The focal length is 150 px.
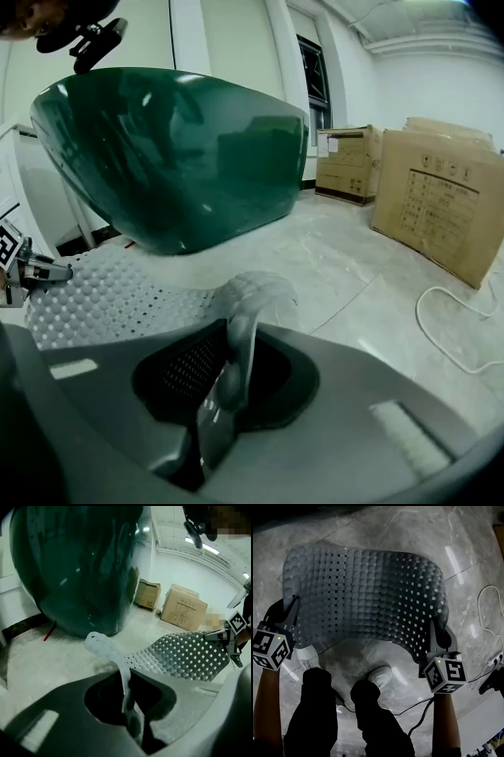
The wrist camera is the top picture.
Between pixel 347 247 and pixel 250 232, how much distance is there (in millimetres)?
390

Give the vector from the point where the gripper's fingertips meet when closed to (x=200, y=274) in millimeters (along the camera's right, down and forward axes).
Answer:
(-138, 21, 330)

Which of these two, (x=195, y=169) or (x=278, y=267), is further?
(x=278, y=267)

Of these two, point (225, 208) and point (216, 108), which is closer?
point (216, 108)

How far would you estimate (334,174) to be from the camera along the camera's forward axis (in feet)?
3.083

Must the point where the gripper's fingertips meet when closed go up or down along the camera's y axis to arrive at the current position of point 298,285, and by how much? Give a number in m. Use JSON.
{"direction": "down", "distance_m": 0.040}

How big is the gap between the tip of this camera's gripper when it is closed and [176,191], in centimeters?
37.5

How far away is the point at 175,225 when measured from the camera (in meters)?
0.425

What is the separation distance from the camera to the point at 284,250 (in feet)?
1.692

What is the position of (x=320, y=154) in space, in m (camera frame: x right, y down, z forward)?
(0.534, -0.728, 0.959)

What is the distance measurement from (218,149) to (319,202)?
830 millimetres

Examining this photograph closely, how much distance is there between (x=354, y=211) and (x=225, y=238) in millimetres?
789

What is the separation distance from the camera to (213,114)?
0.292 m

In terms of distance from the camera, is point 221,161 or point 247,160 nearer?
point 221,161

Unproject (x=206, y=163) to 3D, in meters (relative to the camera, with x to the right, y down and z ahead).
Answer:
(-0.123, -0.249, 0.361)

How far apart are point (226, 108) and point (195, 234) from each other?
1.319ft

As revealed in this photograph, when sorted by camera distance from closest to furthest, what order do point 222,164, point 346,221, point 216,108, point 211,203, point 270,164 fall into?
point 216,108 → point 222,164 → point 211,203 → point 270,164 → point 346,221

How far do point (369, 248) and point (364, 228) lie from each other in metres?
0.188

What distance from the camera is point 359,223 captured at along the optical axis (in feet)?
2.135

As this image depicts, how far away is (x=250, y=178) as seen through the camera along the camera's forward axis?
0.491 m

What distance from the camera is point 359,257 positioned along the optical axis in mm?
448

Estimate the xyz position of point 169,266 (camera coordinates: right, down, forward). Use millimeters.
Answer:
(-288, 53, 475)

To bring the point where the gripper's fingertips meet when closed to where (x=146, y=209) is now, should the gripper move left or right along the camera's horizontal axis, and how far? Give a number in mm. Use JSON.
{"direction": "left", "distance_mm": 280}

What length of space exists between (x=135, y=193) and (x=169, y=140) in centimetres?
16.9

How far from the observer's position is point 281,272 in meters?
0.425

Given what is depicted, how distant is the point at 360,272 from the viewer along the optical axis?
0.390 meters

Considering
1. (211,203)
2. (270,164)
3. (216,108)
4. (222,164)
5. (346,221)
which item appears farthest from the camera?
(346,221)
